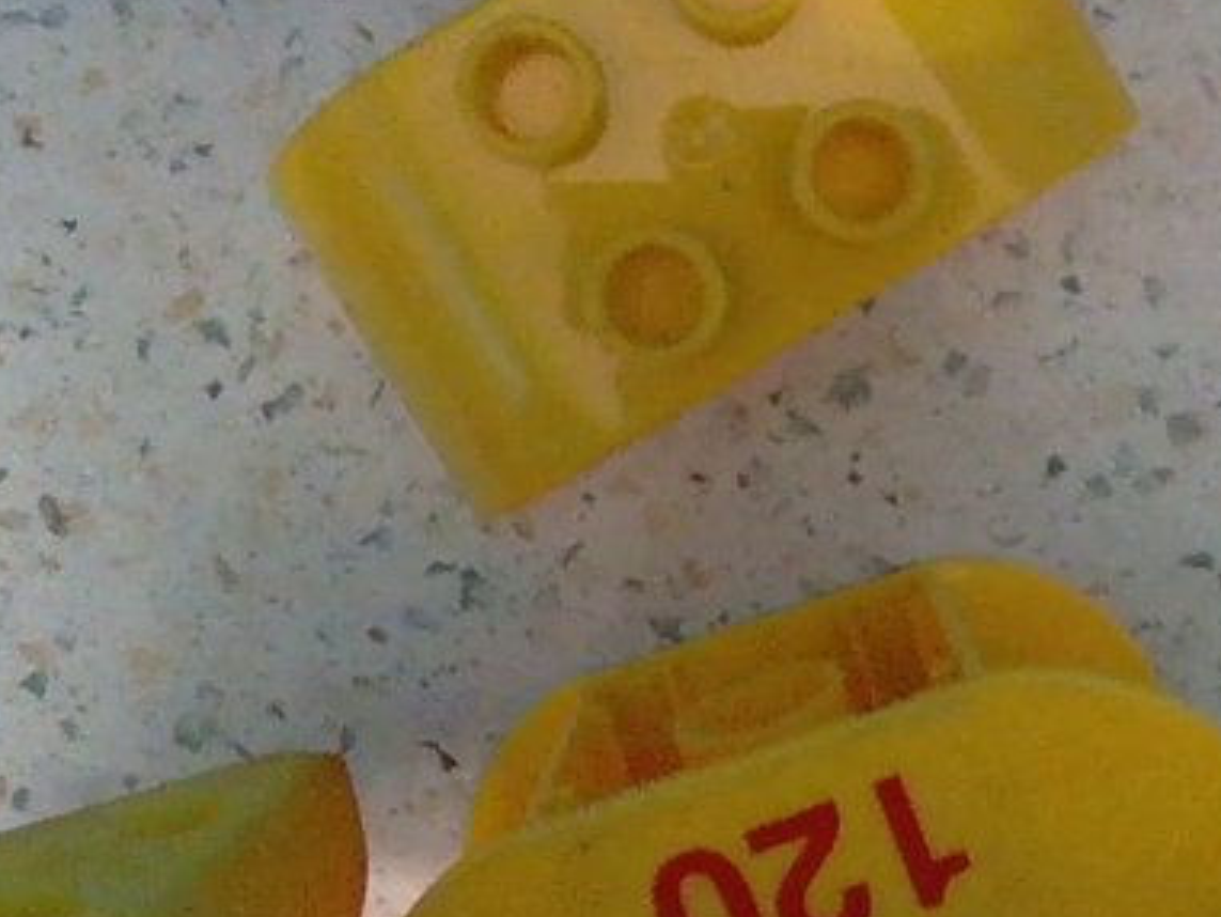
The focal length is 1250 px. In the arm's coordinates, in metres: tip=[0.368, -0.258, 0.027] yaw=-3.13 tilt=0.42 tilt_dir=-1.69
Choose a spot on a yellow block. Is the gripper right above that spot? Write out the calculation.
Yellow block: at (815, 62)
Where the gripper would land: (798, 825)
Offset right in the image ≈ 0.001 m
Offset up in the image ≈ 0.055 m
Image right, in the arm's axes = (cos(yaw), sin(yaw)) = (cos(-3.13), sin(-3.13)) = (-1.000, -0.012)
Image up, in the arm's axes = (-sin(yaw), cos(yaw)) = (0.012, -1.000)
Move = offset right * image right + offset up * image up = 0.001 * (-1.000, -0.012) + 0.055 * (0.012, -1.000) = (0.000, -0.055) m
Target = tip + move = (0.368, -0.258) + (0.000, -0.055) = (0.368, -0.313) m
Distance to move = sqrt(0.000^2 + (-0.055)^2) = 0.055 m
Lined up (within 0.02 m)? 0.055 >= 0.02, so no
